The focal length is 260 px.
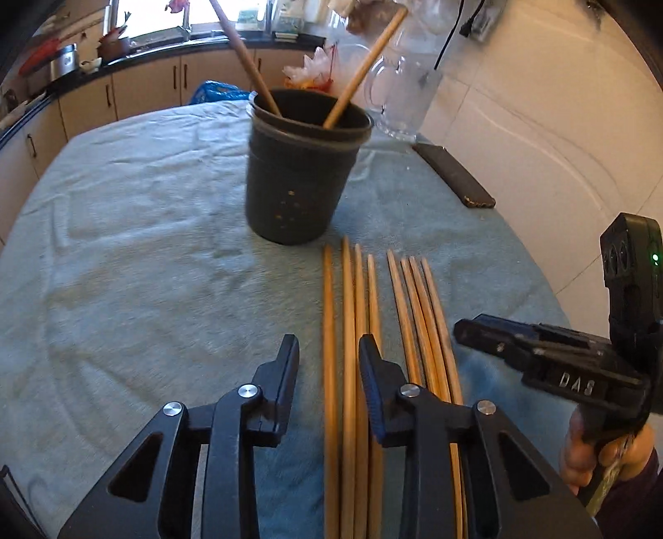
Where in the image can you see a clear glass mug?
(406, 95)

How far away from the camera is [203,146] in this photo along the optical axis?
256mm

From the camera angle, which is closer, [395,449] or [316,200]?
[395,449]

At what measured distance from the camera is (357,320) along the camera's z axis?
6.63 inches

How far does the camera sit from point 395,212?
0.255 m

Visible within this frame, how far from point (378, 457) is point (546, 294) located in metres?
0.306

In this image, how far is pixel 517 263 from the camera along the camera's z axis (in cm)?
27.1

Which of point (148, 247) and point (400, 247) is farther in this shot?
point (400, 247)

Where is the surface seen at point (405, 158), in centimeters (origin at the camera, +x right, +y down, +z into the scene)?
(11.7, -18.0, 34.8)

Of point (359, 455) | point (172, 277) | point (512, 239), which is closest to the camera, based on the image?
point (359, 455)

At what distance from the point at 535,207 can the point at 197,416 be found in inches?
22.34

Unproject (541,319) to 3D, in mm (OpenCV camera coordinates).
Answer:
(250, 52, 220)

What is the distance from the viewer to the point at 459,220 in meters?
0.284

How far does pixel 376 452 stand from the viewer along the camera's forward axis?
11.9 cm

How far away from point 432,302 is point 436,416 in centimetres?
14.4

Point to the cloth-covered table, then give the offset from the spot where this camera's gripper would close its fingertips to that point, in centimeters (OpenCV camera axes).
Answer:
(124, 249), offset (-16.3, -5.6, 2.4)

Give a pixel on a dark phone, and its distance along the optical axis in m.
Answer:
[456, 174], 0.349 m

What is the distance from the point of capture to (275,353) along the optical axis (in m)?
0.145

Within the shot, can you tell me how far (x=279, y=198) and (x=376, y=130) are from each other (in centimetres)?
33.0

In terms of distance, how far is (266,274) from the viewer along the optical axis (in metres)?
0.176

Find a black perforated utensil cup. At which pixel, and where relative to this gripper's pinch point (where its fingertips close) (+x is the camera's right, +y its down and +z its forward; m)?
(298, 166), offset (-0.018, -0.098, 0.008)
